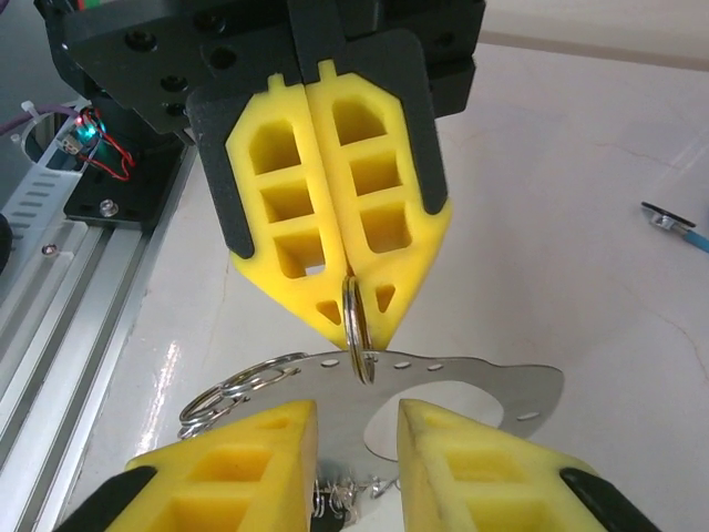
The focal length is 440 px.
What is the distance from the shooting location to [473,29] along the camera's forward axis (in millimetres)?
124

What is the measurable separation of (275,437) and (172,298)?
10.25 inches

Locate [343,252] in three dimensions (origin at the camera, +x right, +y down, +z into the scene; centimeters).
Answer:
(-0.2, -0.3, 9.7)

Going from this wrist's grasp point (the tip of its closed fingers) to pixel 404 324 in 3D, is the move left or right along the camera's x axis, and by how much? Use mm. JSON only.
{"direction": "right", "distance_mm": 36}

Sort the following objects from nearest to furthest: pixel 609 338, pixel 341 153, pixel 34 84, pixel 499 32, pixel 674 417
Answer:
pixel 341 153 → pixel 674 417 → pixel 609 338 → pixel 34 84 → pixel 499 32

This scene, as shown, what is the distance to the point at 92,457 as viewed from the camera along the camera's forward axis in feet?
0.805

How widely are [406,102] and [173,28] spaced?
0.055m

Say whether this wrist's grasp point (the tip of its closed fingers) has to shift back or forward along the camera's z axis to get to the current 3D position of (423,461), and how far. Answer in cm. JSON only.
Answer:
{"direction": "back", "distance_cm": 2.8}

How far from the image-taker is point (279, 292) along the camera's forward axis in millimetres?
99

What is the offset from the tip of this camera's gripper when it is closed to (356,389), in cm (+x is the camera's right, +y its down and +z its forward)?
(0.0, -0.1, 2.0)

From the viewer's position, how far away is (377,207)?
0.315 feet

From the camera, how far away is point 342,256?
3.82 inches

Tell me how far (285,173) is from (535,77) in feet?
1.746

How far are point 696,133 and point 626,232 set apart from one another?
212 millimetres

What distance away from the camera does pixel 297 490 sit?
6.8 centimetres

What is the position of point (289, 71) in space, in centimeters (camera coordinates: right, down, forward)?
(-1.4, -4.3, 9.6)

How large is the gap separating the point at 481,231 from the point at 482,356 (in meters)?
0.117

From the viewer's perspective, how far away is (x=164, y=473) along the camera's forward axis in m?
0.062

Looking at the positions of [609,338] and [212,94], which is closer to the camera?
[212,94]

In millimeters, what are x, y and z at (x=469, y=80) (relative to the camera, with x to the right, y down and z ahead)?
(37, -59, 138)

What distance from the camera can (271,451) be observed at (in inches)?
2.73

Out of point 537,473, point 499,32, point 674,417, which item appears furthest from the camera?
point 499,32

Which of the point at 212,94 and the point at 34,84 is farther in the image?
the point at 34,84

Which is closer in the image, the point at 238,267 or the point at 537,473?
the point at 537,473

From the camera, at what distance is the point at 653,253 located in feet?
1.236

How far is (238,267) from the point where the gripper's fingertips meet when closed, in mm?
43
